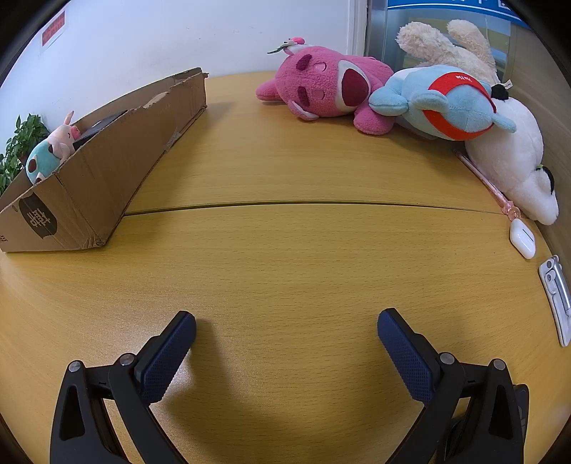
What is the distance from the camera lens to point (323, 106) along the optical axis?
0.27 metres

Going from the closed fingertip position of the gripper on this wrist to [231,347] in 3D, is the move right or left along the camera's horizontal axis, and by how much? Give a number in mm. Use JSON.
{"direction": "left", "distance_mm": 36}

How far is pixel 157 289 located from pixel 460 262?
0.864ft

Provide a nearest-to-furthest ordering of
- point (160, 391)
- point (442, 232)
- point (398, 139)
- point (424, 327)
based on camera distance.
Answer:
point (160, 391)
point (424, 327)
point (442, 232)
point (398, 139)

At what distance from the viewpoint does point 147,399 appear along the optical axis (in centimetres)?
5.5

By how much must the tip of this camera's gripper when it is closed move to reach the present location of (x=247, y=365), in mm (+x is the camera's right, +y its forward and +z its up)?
(-25, -8, -36)

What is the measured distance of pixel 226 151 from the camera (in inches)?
10.09

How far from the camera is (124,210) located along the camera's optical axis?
0.663 feet

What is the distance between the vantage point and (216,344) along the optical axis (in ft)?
0.42

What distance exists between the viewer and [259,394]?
11.0cm

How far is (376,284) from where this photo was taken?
0.15m

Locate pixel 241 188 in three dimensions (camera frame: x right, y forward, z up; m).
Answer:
(-0.044, 0.211, 0.060)

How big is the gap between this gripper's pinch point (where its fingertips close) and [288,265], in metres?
0.04

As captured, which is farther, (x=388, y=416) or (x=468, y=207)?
(x=468, y=207)

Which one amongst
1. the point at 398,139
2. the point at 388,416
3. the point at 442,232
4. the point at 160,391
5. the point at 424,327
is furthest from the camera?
the point at 398,139

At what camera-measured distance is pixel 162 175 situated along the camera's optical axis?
0.24 m

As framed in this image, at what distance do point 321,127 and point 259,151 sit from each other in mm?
111

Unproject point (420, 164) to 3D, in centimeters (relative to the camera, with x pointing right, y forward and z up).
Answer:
(18.1, 23.9, 11.3)

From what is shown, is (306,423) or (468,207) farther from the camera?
(468,207)

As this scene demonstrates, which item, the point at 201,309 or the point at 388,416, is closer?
the point at 388,416

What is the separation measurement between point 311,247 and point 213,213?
0.310 feet

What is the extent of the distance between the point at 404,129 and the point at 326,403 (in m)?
0.40

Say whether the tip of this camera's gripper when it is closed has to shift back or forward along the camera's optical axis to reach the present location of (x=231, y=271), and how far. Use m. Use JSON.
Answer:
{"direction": "forward", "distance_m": 0.030}

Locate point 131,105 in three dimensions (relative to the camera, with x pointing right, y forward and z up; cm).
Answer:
(-35.3, 32.7, 32.6)

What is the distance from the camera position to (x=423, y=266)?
0.509ft

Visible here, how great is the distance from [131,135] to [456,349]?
1.178ft

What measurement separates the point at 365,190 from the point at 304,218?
0.07 metres
